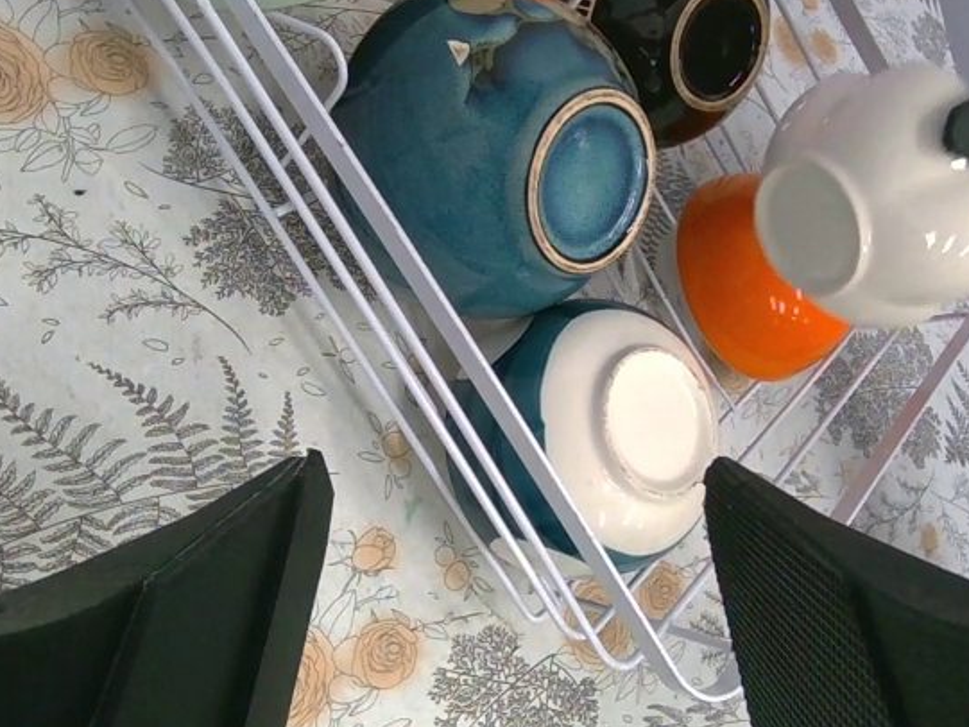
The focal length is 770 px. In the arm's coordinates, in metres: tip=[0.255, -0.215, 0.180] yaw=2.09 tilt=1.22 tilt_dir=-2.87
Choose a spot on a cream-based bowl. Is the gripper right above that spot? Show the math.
Cream-based bowl: at (620, 421)
Where the gripper would land: (262, 519)
Error right in the picture ≈ 0.096 m
Error up in the picture ≈ 0.034 m
Picture right, in the arm's axes = (cos(yaw), sin(yaw)) = (cos(2.09), sin(2.09)) = (-0.496, 0.868)
Picture up, in the arm's axes = (-sin(yaw), cos(yaw)) = (-0.868, -0.496)
Move = error right × picture right + error up × picture up = 0.096 × (-0.496, 0.868) + 0.034 × (-0.868, -0.496) = (-0.077, 0.066) m
Goal = tip + move = (0.255, -0.215) + (-0.077, 0.066) = (0.178, -0.149) m
Distance to move = √((-0.077)² + 0.066²) = 0.101 m
Lined up (within 0.02 m)? 0.101 ≥ 0.02, so no
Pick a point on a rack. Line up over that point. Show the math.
Rack: at (634, 620)
Where the gripper would land: (262, 519)
Error right in the picture ≈ 0.080 m
Error up in the picture ≈ -0.033 m
Picture right, in the arm's axes = (cos(yaw), sin(yaw)) = (cos(2.09), sin(2.09)) = (-0.496, 0.868)
Picture up, in the arm's axes = (-sin(yaw), cos(yaw)) = (-0.868, -0.496)
Move = error right × picture right + error up × picture up = 0.080 × (-0.496, 0.868) + (-0.033) × (-0.868, -0.496) = (-0.011, 0.086) m
Goal = tip + move = (0.255, -0.215) + (-0.011, 0.086) = (0.244, -0.129) m
Distance to move = √((-0.011)² + 0.086²) = 0.087 m
Already lined up (within 0.02 m)? 0.087 ≥ 0.02, so no
